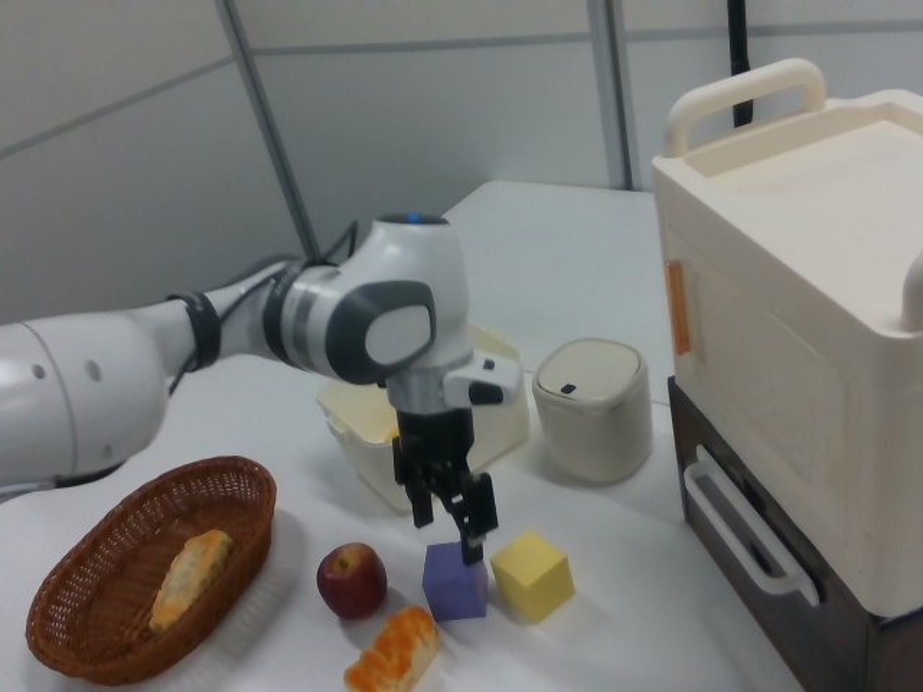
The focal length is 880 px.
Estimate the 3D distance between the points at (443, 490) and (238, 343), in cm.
24.4
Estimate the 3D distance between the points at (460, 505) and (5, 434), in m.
0.444
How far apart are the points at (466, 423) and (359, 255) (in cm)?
20.1
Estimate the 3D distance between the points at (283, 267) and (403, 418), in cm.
18.2
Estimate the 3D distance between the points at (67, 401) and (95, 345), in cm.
4.1
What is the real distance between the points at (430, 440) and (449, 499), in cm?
6.8
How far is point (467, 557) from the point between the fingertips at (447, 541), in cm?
5.1
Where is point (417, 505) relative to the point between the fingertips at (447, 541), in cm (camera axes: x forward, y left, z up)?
2.1, 3.3, 3.4
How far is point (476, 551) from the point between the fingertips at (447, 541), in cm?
5.9
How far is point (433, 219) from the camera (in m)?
0.770
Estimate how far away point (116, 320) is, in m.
0.599
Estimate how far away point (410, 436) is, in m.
0.835
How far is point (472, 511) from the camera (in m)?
0.826
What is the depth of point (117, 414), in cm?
56.4
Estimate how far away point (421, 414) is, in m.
0.844
